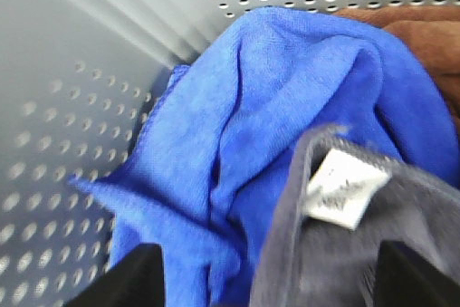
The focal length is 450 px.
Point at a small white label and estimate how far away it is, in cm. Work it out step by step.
Pixel: (342, 191)
Endpoints: (331, 223), (358, 158)
Size in the image = √((358 - 331)² + (223 - 158)²) = 70 px
True size ≈ 2.7 cm
Depth = focal length × true size / size in the image = 450 × 2.7 / 70 = 17.4 cm
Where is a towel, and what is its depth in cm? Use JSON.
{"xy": [342, 285], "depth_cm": 16.5}
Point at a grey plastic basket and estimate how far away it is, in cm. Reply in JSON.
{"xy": [62, 96], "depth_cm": 16.3}
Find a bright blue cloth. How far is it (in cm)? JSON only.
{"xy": [279, 113], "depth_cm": 19.4}
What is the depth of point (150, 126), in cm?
20.4
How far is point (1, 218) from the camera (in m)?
0.14
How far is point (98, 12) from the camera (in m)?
0.18
